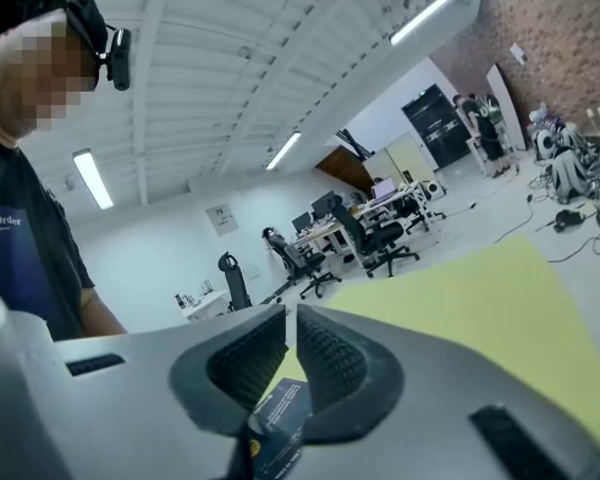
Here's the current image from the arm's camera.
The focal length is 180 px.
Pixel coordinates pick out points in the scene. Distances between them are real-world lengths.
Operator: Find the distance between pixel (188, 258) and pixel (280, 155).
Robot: Around 2803 mm, point to point.
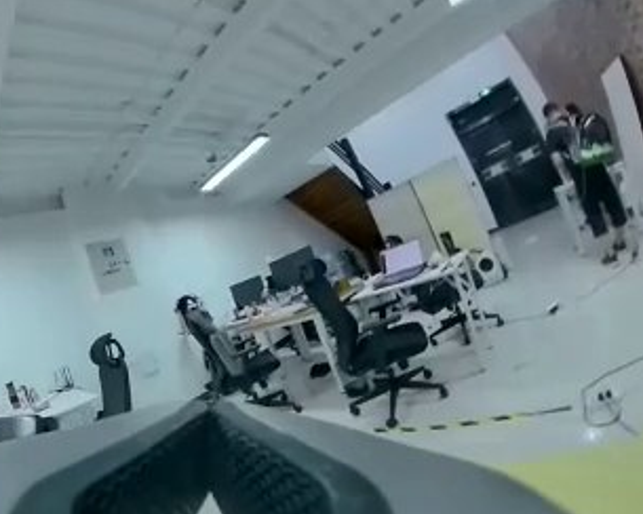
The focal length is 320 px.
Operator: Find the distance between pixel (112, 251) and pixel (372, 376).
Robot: Around 3099 mm, point to point.
